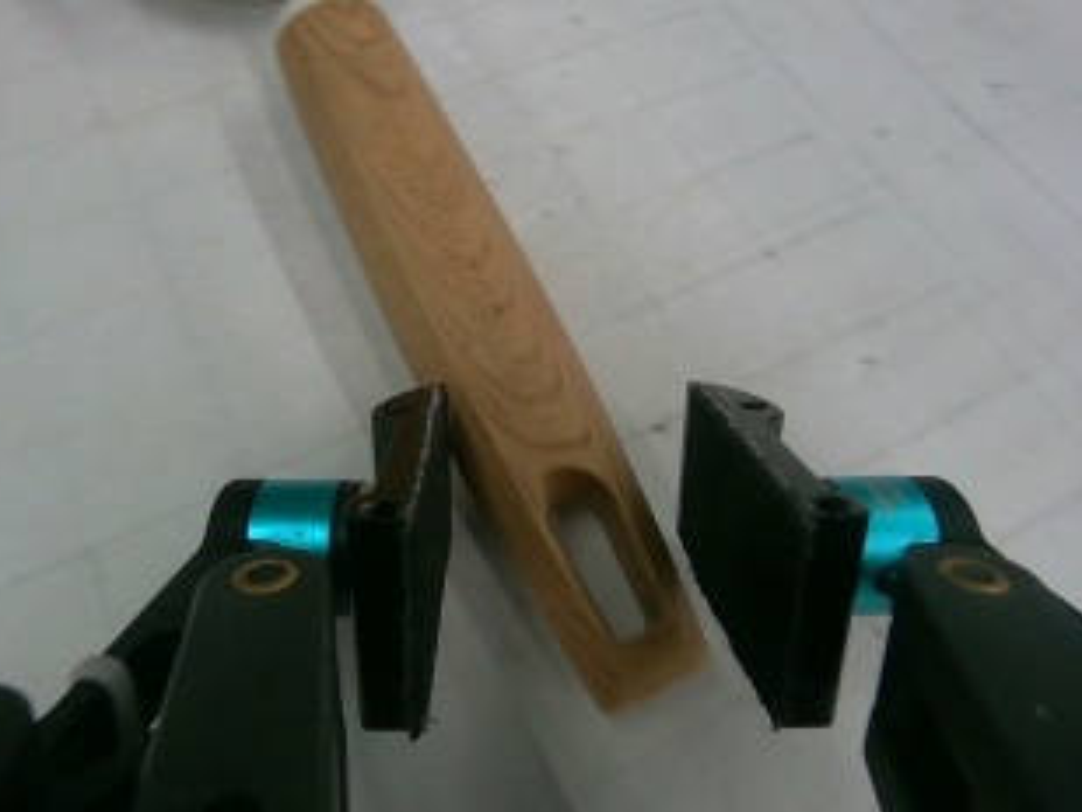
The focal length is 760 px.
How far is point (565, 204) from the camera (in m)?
0.14
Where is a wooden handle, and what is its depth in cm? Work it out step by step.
Pixel: (477, 327)
Opposite edges: (417, 380), (554, 311)
Size in the image = √((554 − 417)² + (380 − 311)²) = 153 px
True size ≈ 2.0 cm
Distance = focal length × true size / size in the image = 760 × 2.0 / 153 = 9.9 cm
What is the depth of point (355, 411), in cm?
11.9
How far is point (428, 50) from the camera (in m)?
0.15
